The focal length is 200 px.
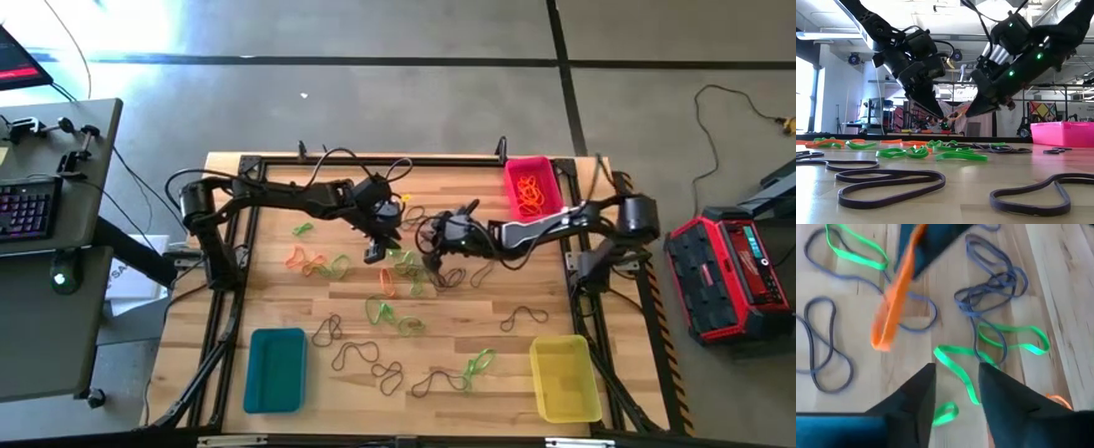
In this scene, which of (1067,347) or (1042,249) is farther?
(1042,249)

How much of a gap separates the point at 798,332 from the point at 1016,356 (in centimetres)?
19.5

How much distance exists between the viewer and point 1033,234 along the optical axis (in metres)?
0.263

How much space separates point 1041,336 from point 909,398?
18.0cm

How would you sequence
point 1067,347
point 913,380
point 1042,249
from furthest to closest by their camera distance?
point 1042,249 > point 1067,347 > point 913,380

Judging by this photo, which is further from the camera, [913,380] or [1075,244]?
[1075,244]

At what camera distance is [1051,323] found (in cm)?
21.7

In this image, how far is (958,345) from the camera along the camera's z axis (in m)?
0.187

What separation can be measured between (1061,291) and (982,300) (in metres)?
0.101

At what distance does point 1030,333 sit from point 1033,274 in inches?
3.06

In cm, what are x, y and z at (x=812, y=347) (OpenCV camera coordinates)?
(-10.8, 0.9, 16.0)

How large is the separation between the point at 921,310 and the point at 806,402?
0.119 metres

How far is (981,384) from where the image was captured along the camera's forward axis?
9.8cm

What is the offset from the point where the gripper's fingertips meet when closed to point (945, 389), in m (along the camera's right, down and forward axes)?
(-0.008, 0.025, 0.061)

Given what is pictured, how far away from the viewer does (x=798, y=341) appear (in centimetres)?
16.1

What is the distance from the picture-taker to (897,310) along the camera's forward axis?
0.109 metres

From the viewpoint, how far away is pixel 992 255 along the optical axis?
23.5cm

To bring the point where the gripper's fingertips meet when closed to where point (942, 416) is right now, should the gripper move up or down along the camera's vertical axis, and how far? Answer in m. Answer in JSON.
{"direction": "down", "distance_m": 0.043}

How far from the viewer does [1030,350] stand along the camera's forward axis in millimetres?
199

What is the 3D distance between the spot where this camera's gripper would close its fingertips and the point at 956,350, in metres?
0.075

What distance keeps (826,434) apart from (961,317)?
171 mm

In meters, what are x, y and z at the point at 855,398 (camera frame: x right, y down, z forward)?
(-0.070, 0.049, 0.154)

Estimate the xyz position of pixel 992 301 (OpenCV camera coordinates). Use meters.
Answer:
(0.050, -0.036, 0.213)

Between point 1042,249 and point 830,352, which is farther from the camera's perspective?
point 1042,249

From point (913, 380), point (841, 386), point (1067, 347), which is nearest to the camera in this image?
point (913, 380)

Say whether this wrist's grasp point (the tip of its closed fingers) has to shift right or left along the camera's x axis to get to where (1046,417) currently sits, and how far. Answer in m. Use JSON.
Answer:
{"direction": "right", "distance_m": 0.018}

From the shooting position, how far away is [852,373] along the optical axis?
0.525 feet
